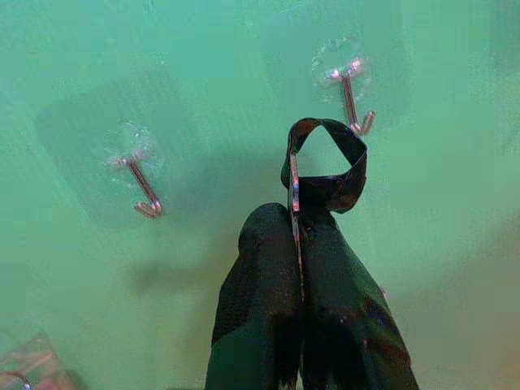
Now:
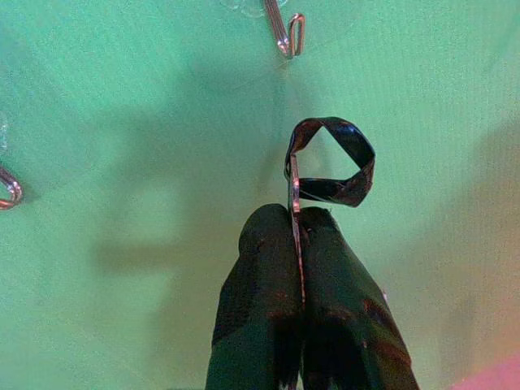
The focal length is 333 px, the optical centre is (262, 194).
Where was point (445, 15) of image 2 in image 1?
[470, 110]
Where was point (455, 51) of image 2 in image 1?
[478, 135]
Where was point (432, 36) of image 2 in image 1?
[461, 124]
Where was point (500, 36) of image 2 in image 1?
[511, 126]
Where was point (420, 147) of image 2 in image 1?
[451, 205]
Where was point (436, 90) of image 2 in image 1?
[464, 162]
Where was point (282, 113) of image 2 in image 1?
hidden
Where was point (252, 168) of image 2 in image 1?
hidden
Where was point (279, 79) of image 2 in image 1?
hidden
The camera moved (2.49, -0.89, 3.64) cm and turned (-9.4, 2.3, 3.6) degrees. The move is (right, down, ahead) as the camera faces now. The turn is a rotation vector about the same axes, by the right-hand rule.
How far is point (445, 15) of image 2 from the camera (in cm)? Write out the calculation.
In image 1: (470, 110)
Lens distortion: small
Corrected for the turn = (470, 110) rotated by (9.4, -2.3, -3.6) degrees = (456, 38)
Parallax in y = 38 - 15 = 23 px
Pixels from centre = 38 - 194 = -156 px
Depth = (focal length * move down - pixels from centre * move ahead) / parallax = (333 * (-0.89) - (-156) * 3.64) / 23 = (-296.37 - (-567.84)) / 23 = 271.47 / 23 = 11.8 cm
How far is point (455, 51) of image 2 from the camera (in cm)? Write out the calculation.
In image 1: (478, 135)
Lens distortion: small
Corrected for the turn = (478, 135) rotated by (9.4, -2.3, -3.6) degrees = (463, 65)
Parallax in y = 65 - 51 = 14 px
Pixels from centre = 65 - 194 = -129 px
Depth = (focal length * move down - pixels from centre * move ahead) / parallax = (333 * (-0.89) - (-129) * 3.64) / 14 = (-296.37 - (-469.56)) / 14 = 173.19 / 14 = 12.4 cm
